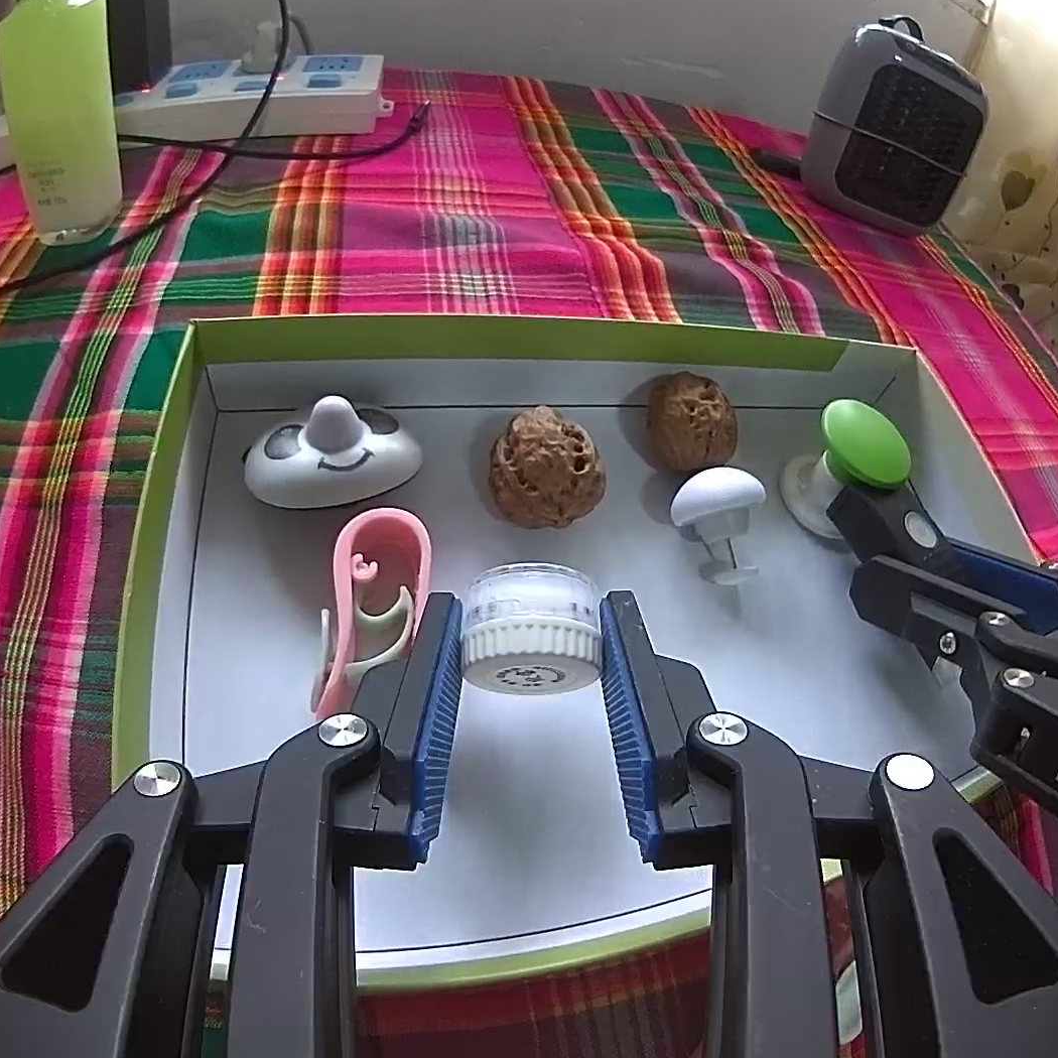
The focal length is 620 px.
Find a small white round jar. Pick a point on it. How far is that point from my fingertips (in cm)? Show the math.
Where the fingertips would meet: at (527, 615), depth ≈ 13.1 cm
Small white round jar: at (529, 639), depth ≈ 10.5 cm
Ahead = object depth - fingertip depth = 10.5 - 13.1 = -2.6 cm
Right of the fingertips ≈ 0.0 cm
Down from the fingertips ≈ -0.2 cm
Straight-line distance = sqrt(ahead^2 + right^2 + down^2) = sqrt((-2.6)^2 + 0.0^2 + (-0.2)^2) = 2.6 cm
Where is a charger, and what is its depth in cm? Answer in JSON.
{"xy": [140, 34], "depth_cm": 22.9}
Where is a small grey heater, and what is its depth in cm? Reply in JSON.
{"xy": [896, 129], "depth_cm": 29.4}
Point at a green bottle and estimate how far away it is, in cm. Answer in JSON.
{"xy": [59, 101], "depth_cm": 15.9}
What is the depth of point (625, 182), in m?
0.31
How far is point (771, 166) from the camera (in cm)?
37.0
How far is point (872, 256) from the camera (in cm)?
32.4
